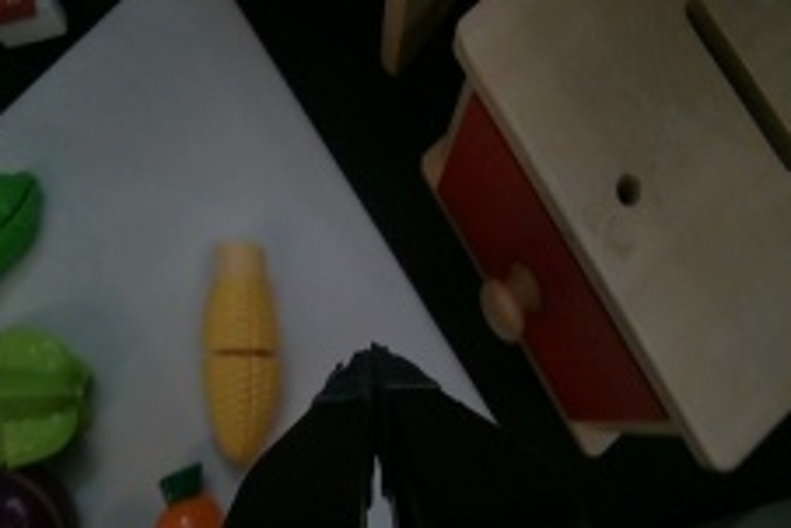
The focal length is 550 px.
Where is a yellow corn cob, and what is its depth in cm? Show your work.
Pixel: (243, 365)
Edges: (204, 353), (274, 353)
Size in pixels = 274 - 204 = 70 px
True size ≈ 3.3 cm
Depth = focal length × true size / size in pixels = 550 × 3.3 / 70 = 25.9 cm
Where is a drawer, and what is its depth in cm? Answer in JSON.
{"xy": [484, 190], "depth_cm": 25.3}
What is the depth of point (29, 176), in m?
0.292
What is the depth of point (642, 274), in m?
0.193
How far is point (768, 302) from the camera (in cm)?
19.1
